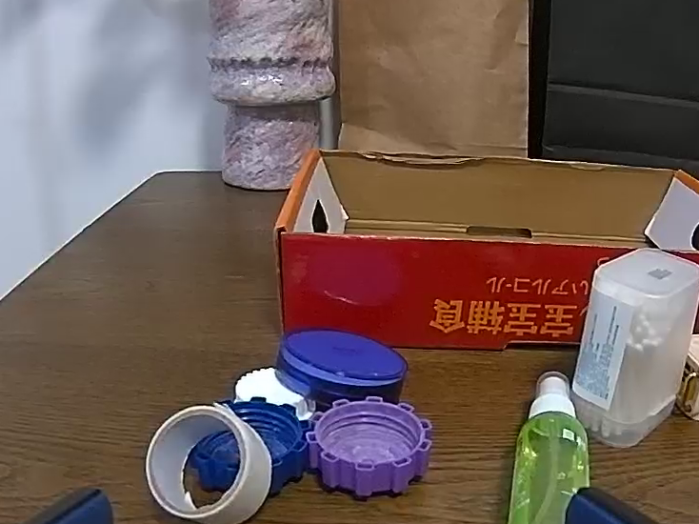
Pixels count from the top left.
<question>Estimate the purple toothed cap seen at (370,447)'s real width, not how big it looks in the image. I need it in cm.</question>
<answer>The purple toothed cap seen at (370,447) is roughly 5.2 cm across.</answer>
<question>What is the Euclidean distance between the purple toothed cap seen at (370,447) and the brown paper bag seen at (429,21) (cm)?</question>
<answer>A string stretched from the purple toothed cap seen at (370,447) to the brown paper bag seen at (429,21) would measure 54.3 cm.</answer>
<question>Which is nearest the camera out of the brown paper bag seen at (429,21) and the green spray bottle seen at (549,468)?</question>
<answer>From the camera's viewpoint, the closer of the brown paper bag seen at (429,21) and the green spray bottle seen at (549,468) is the green spray bottle.</answer>
